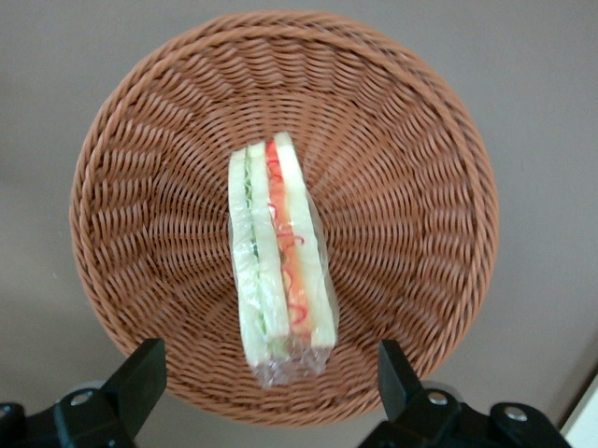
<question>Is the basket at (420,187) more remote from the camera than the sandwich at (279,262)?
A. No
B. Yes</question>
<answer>B</answer>
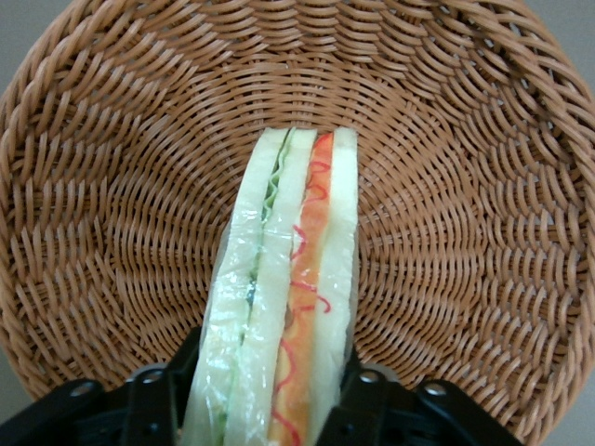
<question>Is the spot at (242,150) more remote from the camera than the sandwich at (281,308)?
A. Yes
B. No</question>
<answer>A</answer>
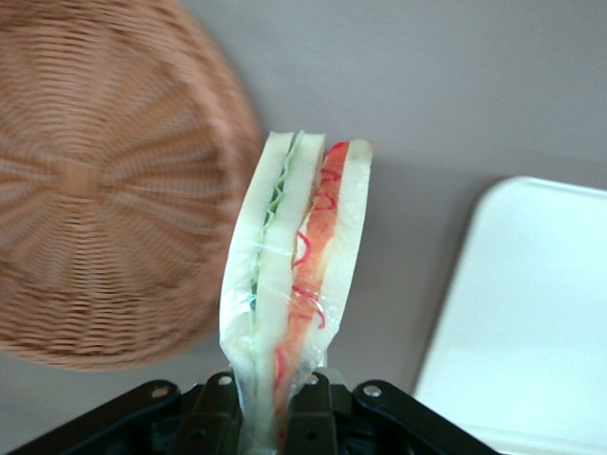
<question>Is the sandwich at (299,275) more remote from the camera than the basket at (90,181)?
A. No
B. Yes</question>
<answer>A</answer>
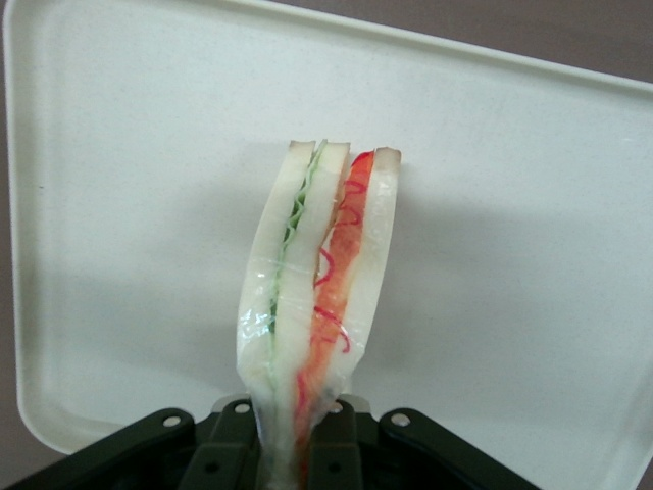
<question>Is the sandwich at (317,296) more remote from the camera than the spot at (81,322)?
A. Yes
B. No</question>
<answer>B</answer>
